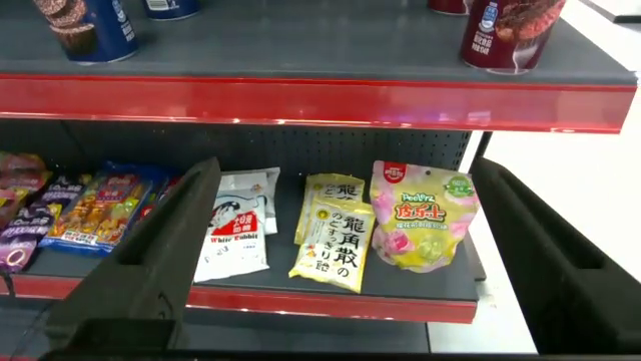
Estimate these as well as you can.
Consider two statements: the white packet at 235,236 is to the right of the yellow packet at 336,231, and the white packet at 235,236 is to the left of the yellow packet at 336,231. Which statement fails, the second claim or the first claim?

the first claim

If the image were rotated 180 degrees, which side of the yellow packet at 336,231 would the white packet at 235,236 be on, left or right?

right

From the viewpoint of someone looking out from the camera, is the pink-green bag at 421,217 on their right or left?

right

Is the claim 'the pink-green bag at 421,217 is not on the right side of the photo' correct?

no

